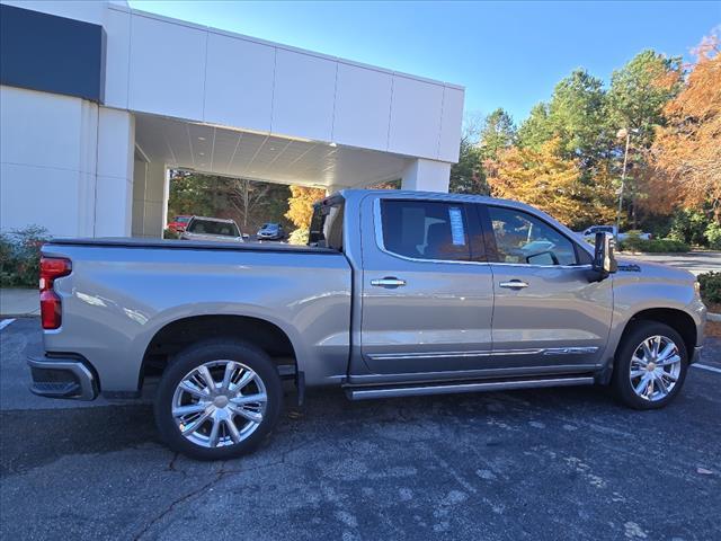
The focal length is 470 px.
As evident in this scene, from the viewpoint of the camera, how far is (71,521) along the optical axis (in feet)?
8.34

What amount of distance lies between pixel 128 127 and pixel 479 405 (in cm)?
1112

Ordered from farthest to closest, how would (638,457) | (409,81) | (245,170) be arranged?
(245,170) > (409,81) > (638,457)

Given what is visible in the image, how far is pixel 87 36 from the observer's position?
34.4 ft

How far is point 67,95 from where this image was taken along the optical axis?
34.3 feet

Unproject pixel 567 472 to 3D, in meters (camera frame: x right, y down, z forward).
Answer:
(1.40, 1.37, 3.20)

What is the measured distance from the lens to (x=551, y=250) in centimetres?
409

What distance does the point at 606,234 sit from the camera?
12.6ft

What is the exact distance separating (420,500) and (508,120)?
66718mm

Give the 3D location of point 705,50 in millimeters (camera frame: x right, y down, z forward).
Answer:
(6452, -4115, 8852)

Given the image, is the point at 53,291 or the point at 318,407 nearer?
the point at 53,291

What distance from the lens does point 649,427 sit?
399 centimetres

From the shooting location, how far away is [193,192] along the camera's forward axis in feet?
167

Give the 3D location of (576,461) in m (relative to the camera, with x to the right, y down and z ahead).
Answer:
(1.53, 1.35, 3.36)

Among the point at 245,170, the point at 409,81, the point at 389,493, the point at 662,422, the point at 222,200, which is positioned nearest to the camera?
the point at 389,493

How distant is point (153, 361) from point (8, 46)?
33.5ft

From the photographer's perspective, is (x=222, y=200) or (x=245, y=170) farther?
(x=222, y=200)

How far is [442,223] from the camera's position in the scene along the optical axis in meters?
3.86

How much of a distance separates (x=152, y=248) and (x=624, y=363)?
4029mm

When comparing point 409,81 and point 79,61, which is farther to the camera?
point 409,81

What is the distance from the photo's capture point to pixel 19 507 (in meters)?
2.63

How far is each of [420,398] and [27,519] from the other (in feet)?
10.1

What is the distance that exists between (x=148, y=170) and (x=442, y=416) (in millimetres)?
23131
